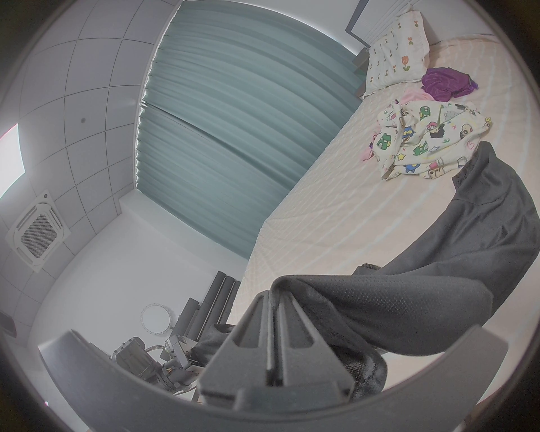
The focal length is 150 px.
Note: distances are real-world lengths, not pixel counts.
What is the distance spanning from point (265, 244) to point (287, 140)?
1118mm

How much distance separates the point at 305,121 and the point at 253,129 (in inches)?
22.24

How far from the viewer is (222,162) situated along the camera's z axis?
1.755 m

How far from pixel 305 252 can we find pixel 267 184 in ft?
4.535

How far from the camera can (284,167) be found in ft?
5.412

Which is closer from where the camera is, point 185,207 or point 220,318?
point 220,318

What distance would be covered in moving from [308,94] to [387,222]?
150.3cm

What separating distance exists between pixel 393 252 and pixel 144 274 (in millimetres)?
3040

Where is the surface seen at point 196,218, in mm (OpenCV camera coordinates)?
(-1320, 37, 2458)

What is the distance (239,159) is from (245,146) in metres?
0.180

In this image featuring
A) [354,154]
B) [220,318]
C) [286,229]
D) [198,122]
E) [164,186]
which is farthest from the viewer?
[164,186]

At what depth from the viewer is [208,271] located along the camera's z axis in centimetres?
247.7

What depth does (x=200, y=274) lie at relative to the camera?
2.415 m

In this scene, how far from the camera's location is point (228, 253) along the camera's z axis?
272.1cm

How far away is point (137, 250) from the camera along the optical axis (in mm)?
2030

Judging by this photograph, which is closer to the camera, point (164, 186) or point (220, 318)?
point (220, 318)

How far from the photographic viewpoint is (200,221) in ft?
8.124

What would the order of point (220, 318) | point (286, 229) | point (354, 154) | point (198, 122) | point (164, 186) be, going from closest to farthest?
point (354, 154)
point (286, 229)
point (198, 122)
point (220, 318)
point (164, 186)

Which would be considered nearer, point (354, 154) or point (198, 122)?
point (354, 154)

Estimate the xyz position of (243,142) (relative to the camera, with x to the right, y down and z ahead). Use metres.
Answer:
(-0.297, -0.854, 1.560)

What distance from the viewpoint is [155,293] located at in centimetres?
184.4

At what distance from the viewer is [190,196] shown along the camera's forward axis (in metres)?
2.188

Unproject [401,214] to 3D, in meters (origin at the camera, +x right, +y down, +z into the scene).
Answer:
(0.294, -0.004, 0.256)
